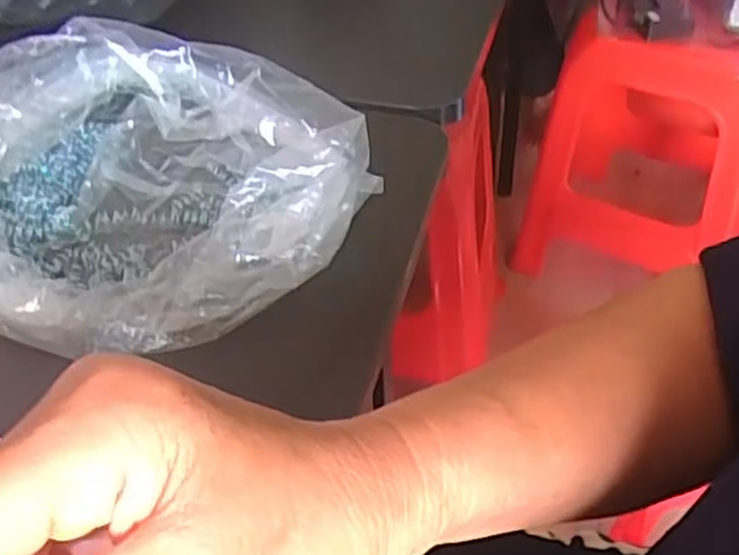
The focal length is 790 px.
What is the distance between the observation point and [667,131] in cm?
155.1

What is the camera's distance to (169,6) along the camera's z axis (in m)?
0.58

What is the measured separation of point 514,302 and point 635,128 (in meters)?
0.44

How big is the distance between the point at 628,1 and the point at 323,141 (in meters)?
0.97

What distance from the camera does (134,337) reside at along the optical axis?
1.140ft

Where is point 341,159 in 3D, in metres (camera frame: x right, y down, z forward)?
(-0.013, -0.058, 0.399)

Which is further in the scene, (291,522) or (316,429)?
(316,429)

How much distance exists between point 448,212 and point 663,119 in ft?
1.86

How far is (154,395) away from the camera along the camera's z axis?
180mm

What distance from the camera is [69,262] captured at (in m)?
0.39

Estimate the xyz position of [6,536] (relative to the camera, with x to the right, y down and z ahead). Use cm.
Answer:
(-7.7, 5.5, 17.3)

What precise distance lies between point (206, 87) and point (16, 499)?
0.30m

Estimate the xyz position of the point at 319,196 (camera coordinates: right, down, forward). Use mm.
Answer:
(-23, -39, 388)

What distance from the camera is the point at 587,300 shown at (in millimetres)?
1530

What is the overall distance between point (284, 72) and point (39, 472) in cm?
29.3

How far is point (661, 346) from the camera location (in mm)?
305

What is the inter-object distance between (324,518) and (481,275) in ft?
4.04

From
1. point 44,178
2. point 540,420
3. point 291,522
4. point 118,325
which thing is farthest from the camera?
point 44,178

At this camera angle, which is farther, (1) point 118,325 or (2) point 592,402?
(1) point 118,325

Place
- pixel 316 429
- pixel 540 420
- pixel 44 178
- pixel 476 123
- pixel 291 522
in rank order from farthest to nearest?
pixel 476 123 > pixel 44 178 > pixel 540 420 > pixel 316 429 > pixel 291 522

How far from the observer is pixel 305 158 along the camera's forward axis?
0.41 meters

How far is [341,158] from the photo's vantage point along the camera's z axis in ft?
1.31

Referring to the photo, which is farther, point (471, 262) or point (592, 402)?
point (471, 262)
